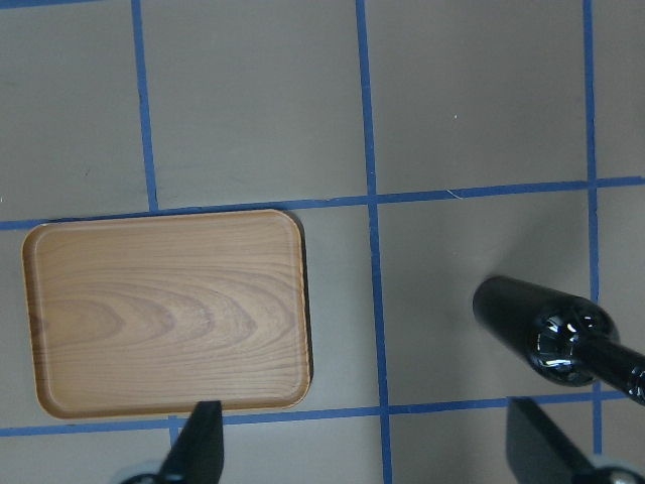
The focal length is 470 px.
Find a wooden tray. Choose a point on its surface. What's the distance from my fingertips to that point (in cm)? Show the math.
Where the fingertips would meet: at (361, 411), depth ≈ 16.0 cm
Wooden tray: at (159, 315), depth ≈ 52.9 cm
Ahead = object depth - fingertip depth = 52.9 - 16.0 = 36.9 cm
Right of the fingertips ≈ -20.0 cm
Down from the fingertips ≈ 2.3 cm
Distance = sqrt(ahead^2 + right^2 + down^2) = sqrt(36.9^2 + (-20.0)^2 + 2.3^2) = 42.0 cm
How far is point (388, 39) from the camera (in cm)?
50.7
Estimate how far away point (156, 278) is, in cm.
52.6
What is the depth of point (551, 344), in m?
0.358
